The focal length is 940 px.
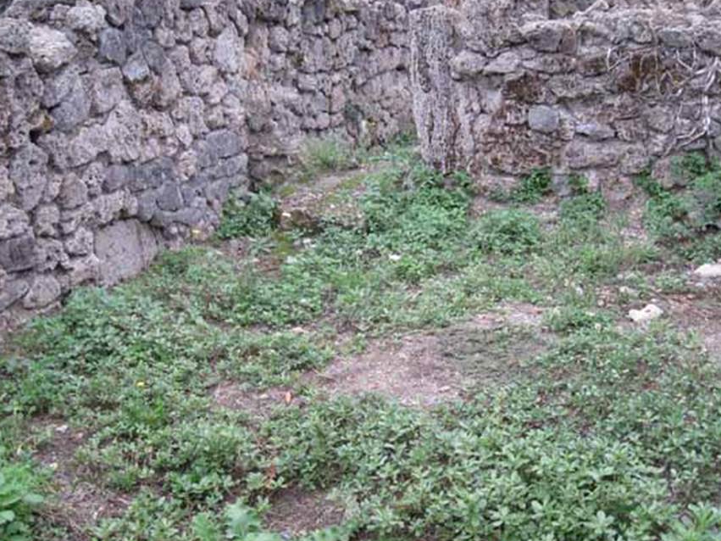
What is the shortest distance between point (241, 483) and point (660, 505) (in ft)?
4.96

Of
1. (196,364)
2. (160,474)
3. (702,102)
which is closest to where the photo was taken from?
(160,474)

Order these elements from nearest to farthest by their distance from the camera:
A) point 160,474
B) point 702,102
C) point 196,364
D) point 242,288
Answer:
point 160,474, point 196,364, point 242,288, point 702,102

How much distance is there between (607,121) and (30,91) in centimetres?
376

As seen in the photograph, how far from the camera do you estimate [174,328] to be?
4.72 metres

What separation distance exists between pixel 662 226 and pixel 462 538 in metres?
3.27

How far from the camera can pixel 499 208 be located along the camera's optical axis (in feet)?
21.5

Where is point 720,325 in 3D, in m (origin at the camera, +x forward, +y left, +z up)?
(4.58, -1.76, -0.27)

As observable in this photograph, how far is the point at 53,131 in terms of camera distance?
4986 mm

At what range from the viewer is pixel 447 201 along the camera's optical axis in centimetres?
658

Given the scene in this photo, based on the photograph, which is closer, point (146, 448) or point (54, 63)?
point (146, 448)

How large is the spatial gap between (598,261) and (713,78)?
5.88 feet

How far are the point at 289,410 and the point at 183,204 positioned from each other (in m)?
2.52

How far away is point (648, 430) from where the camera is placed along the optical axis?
350 cm

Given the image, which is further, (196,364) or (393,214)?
(393,214)

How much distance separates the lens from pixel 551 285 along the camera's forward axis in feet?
17.1

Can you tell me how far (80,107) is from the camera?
5.14 metres

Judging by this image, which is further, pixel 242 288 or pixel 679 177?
pixel 679 177

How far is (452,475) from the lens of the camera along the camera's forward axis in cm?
334

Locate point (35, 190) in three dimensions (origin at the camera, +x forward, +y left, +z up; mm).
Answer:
(4884, 1678, 413)

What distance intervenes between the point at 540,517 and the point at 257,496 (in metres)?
1.05

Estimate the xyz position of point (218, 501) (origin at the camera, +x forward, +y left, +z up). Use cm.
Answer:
(343, 52, -84)

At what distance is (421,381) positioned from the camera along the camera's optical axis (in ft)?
13.8
